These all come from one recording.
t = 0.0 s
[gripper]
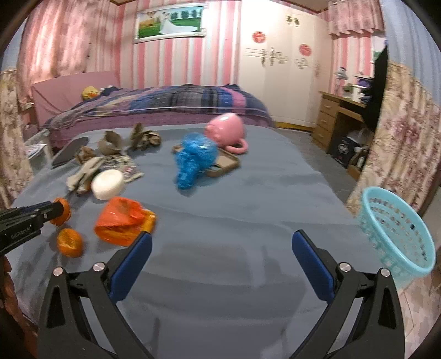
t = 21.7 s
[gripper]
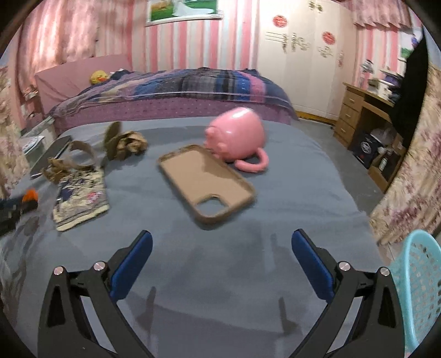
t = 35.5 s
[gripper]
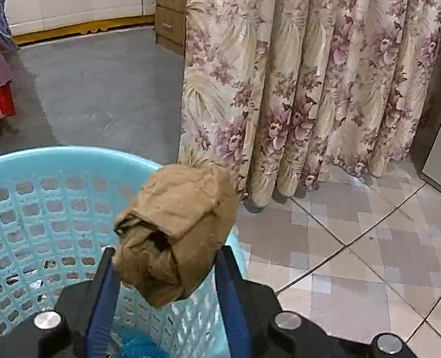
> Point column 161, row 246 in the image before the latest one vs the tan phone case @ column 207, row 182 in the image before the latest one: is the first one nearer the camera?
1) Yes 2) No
1)
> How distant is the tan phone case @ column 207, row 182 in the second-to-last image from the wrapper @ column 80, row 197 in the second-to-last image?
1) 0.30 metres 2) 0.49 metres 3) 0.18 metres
3)
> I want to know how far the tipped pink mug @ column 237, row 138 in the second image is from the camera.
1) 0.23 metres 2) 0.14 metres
1)
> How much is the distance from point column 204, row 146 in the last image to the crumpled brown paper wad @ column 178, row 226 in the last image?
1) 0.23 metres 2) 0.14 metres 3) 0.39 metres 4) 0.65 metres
4)
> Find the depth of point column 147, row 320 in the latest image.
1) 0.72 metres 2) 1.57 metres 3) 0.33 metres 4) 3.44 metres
3)
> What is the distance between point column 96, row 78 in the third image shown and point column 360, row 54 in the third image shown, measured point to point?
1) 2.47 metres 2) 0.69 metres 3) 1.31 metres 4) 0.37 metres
3)
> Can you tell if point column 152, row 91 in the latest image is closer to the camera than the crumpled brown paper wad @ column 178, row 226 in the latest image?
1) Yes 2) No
2)
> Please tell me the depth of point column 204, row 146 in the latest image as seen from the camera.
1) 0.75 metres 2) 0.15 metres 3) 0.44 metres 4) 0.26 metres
1)
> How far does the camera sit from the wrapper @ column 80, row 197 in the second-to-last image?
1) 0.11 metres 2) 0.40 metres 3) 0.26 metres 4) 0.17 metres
4)
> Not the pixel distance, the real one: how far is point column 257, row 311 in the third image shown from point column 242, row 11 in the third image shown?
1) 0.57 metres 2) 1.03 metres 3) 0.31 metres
1)
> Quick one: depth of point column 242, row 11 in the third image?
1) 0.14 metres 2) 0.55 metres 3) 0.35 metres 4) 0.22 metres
2)
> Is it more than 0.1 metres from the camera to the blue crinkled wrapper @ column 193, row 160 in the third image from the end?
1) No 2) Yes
2)
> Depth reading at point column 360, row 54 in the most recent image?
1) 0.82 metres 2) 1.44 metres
1)
